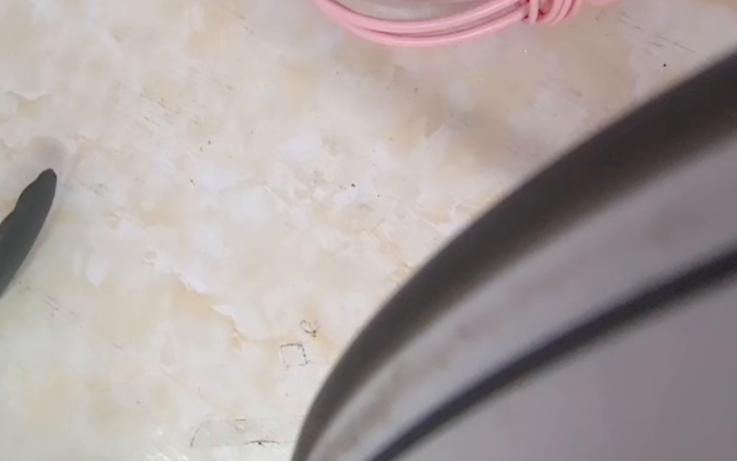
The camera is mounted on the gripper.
The distance from the camera to the spot at pixel 483,144 is 330 millimeters.
The range from the camera to the spot at pixel 661,3 is 332 millimeters.
The spot at pixel 200,223 and the spot at pixel 483,144 sit about 158 millimeters from each other.
Going straight from the spot at pixel 382,56 to the spot at pixel 184,186 covers 129 millimeters.
Measured from the camera, the spot at pixel 382,56 is 333 millimeters away.
The Euclidean distance from the spot at pixel 271,50 to the spot at pixel 661,3 measures 211 millimeters.
